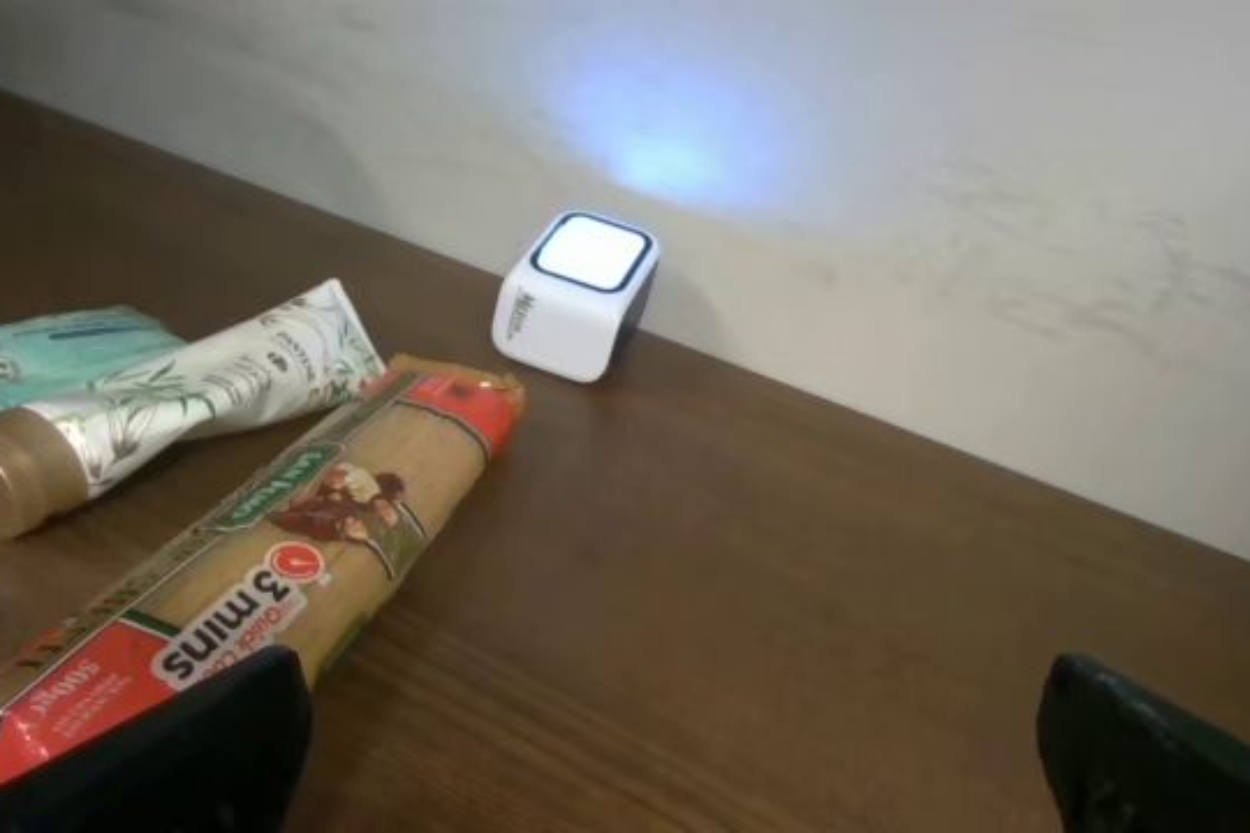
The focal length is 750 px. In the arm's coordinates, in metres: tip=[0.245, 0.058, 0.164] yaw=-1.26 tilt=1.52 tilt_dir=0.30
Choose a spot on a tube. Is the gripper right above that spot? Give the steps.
Tube: pixel (47, 452)
Going straight down, the gripper lands: below the picture
Offset right in the picture ≈ -0.225 m
Offset up in the picture ≈ 0.187 m
Picture right, in the arm's axes = (cos(yaw), sin(yaw)) = (cos(-1.26), sin(-1.26)) = (0.306, -0.952)
Picture up, in the arm's axes = (-sin(yaw), cos(yaw)) = (0.952, 0.306)
Move = offset right × picture right + offset up × picture up = -0.225 × (0.306, -0.952) + 0.187 × (0.952, 0.306) = (0.109, 0.271) m
New position = tip + move = (0.245, 0.058) + (0.109, 0.271) = (0.354, 0.329) m
Length of the move = √(0.109² + 0.271²) = 0.292 m
Lined up (within 0.02 m)? 0.292 ≥ 0.02, so no
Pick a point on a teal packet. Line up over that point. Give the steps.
Teal packet: pixel (17, 362)
Going straight down, the gripper lands: below the picture
Offset right in the picture ≈ -0.282 m
Offset up in the picture ≈ 0.248 m
Picture right, in the arm's axes = (cos(yaw), sin(yaw)) = (cos(-1.26), sin(-1.26)) = (0.306, -0.952)
Picture up, in the arm's axes = (-sin(yaw), cos(yaw)) = (0.952, 0.306)
Move = offset right × picture right + offset up × picture up = -0.282 × (0.306, -0.952) + 0.248 × (0.952, 0.306) = (0.150, 0.344) m
New position = tip + move = (0.245, 0.058) + (0.150, 0.344) = (0.395, 0.402) m
Length of the move = √(0.150² + 0.344²) = 0.375 m
Lined up already (within 0.02 m)? 0.375 ≥ 0.02, so no
